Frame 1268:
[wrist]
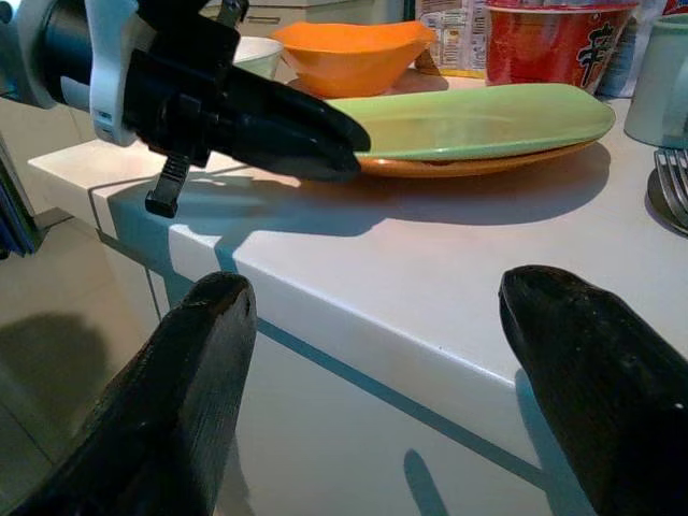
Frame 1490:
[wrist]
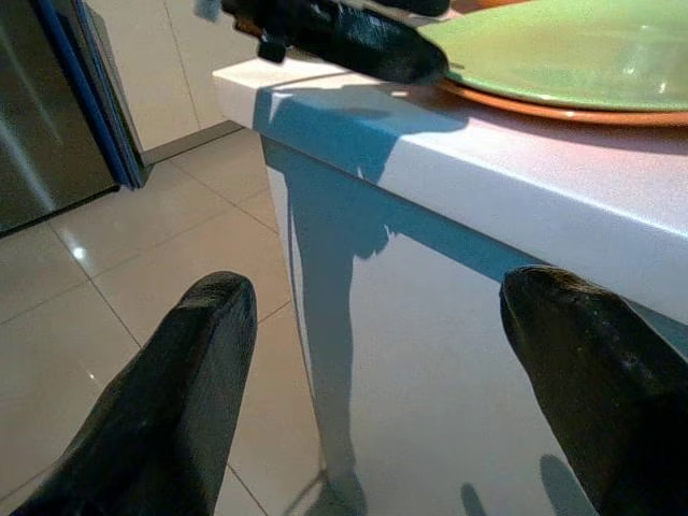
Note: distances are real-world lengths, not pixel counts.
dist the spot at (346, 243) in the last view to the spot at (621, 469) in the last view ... 280 mm
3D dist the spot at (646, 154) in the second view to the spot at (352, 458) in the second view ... 555 mm
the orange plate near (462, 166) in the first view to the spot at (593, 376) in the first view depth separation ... 155 mm
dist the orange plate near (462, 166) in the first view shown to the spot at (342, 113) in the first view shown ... 67 mm
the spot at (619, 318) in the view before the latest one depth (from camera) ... 70 mm
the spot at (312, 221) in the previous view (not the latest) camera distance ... 249 mm
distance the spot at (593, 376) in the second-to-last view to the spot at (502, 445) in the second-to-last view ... 113 mm
